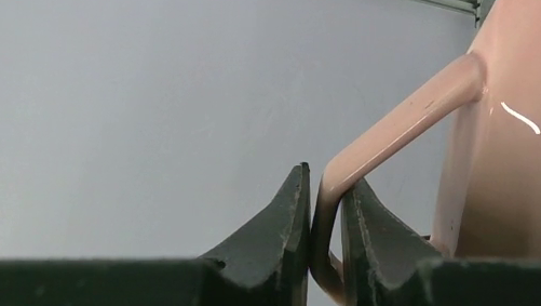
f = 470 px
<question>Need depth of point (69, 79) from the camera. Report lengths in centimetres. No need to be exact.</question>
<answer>78</answer>
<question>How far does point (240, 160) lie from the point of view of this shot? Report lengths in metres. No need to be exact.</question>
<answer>0.80</answer>
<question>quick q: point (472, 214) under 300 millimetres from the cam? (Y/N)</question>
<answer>Y</answer>
